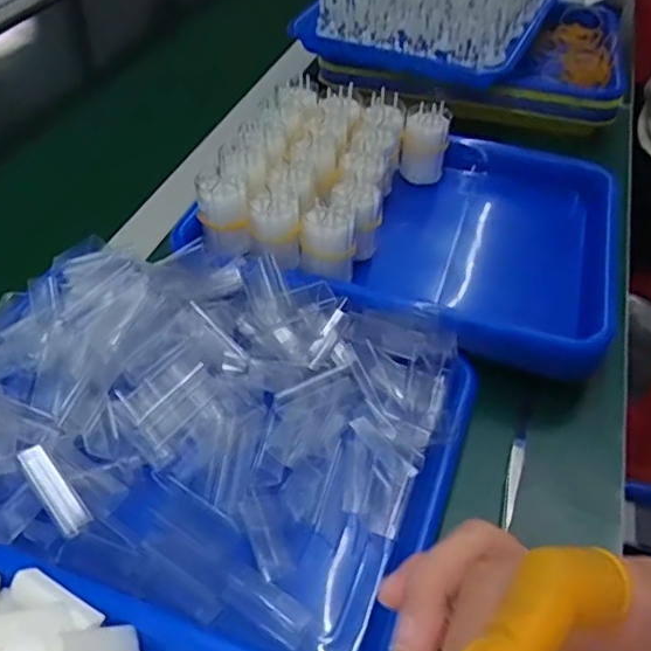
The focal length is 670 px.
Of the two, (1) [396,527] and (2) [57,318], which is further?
(2) [57,318]

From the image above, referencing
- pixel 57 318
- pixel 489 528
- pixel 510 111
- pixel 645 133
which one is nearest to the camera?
pixel 489 528

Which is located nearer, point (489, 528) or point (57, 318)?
point (489, 528)

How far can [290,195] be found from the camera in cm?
50.9

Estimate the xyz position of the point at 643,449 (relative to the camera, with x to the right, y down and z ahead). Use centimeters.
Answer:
(65.2, 25.4, 137.7)

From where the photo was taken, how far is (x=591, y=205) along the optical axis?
2.097 feet

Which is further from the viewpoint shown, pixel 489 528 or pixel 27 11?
pixel 27 11

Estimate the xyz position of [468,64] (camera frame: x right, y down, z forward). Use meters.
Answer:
(0.155, -0.283, 0.733)

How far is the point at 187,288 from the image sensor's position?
1.543 ft

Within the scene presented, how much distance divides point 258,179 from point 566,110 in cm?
40.5

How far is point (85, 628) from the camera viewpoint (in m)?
0.314

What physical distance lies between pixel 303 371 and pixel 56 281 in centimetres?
18.6

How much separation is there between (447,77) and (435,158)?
0.151 meters

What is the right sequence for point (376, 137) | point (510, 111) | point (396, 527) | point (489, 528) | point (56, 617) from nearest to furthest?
point (489, 528) < point (56, 617) < point (396, 527) < point (376, 137) < point (510, 111)

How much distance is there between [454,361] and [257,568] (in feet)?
0.648

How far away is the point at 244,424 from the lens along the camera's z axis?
43.3cm

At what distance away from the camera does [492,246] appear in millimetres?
572

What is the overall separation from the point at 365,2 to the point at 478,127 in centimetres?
19.5

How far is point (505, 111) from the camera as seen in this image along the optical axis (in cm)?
76.1

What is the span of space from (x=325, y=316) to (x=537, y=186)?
283 millimetres

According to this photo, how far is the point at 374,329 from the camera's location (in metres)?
0.465

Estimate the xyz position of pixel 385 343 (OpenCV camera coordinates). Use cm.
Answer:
(4.1, 1.2, 46.1)

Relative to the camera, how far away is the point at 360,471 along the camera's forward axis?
1.368 feet
